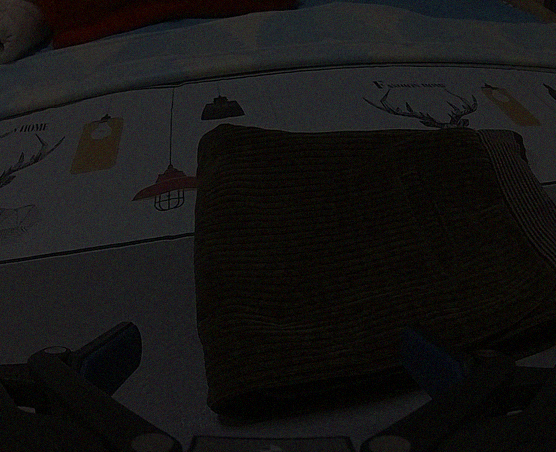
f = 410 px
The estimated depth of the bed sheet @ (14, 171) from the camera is 44.1 centimeters.
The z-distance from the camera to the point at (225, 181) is 33.3 centimeters.
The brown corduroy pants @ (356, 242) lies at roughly 29.9 centimeters from the camera.
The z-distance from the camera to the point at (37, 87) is 60.7 centimeters.
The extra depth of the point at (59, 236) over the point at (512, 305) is 12.3 centimeters.
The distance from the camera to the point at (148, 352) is 27.9 centimeters.
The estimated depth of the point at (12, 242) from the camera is 35.6 centimeters.
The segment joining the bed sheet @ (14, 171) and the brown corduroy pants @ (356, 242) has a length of 43.4 centimeters.
